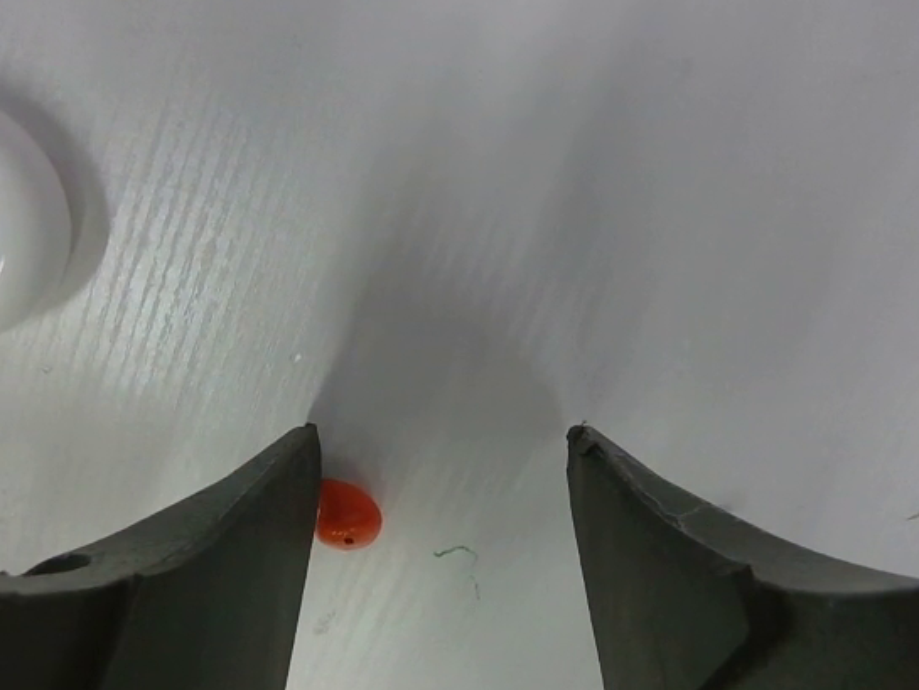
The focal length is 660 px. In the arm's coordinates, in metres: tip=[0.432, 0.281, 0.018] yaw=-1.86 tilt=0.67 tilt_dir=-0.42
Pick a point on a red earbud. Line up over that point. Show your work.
Red earbud: pixel (346, 513)
Where the gripper would land: (441, 432)
Gap right in the image ≈ -0.022 m
Gap up in the image ≈ -0.017 m
Image right, in the arm's axes = (cos(yaw), sin(yaw)) = (cos(-1.86), sin(-1.86)) = (-0.285, -0.958)
Image up, in the arm's axes = (-sin(yaw), cos(yaw)) = (0.958, -0.285)
Move = gap right * image right + gap up * image up = -0.022 * (-0.285, -0.958) + (-0.017) * (0.958, -0.285) = (-0.010, 0.026) m
New position = tip + move = (0.432, 0.281) + (-0.010, 0.026) = (0.422, 0.307) m
Distance to move = sqrt((-0.010)^2 + 0.026^2) = 0.028 m
Lined up to begin with (within 0.02 m)? 0.028 >= 0.02, so no
